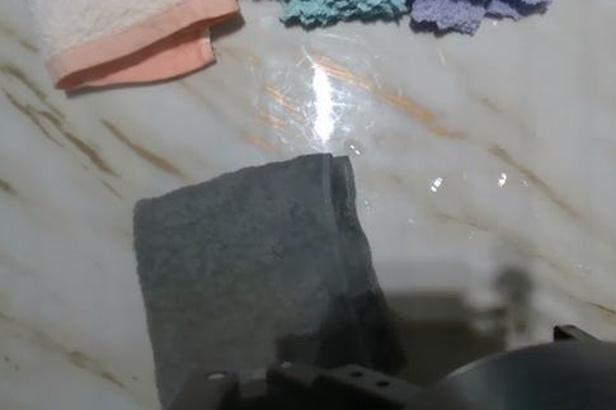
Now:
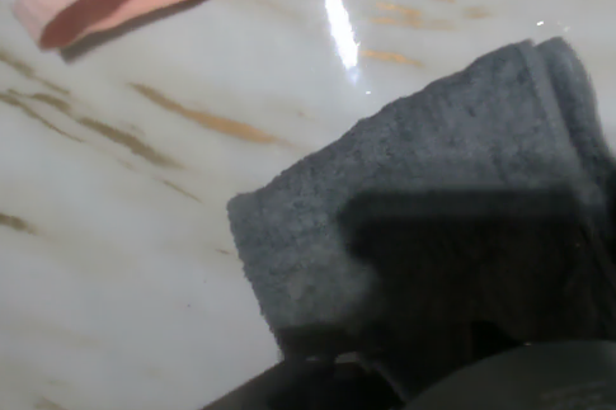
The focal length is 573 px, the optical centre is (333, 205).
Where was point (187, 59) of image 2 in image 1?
[140, 114]
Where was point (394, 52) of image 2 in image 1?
[262, 141]
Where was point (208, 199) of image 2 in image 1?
[129, 200]
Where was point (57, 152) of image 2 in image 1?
[45, 149]
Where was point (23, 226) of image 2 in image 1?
[9, 189]
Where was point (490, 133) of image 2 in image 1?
[292, 198]
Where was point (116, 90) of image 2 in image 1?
[92, 121]
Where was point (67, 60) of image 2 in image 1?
[68, 97]
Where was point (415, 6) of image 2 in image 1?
[280, 119]
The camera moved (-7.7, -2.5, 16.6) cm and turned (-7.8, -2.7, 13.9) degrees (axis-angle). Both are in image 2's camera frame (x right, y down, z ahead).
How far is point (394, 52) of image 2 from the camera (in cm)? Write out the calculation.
In image 1: (262, 141)
Lens distortion: small
Corrected for the turn = (262, 141) rotated by (7.8, 2.7, -13.9) degrees = (265, 78)
Parallax in x = 265 − 394 = -129 px
Pixels from centre = 265 − 333 = -68 px
Depth = (focal length × move right − pixels from centre × move ahead) / parallax = (573 × (-7.7) − (-68) × 16.6) / (-129) = (-4412.1 − (-1128.8)) / (-129) = -3283.3 / (-129) = 25.5 cm
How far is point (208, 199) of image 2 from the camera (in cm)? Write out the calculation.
In image 1: (129, 200)
Lens distortion: small
Corrected for the turn = (129, 200) rotated by (7.8, 2.7, -13.9) degrees = (153, 169)
Parallax in x = 153 − 208 = -55 px
Pixels from centre = 153 − 333 = -180 px
Depth = (focal length × move right − pixels from centre × move ahead) / parallax = (573 × (-7.7) − (-180) × 16.6) / (-55) = (-4412.1 − (-2988)) / (-55) = -1424.1 / (-55) = 25.9 cm
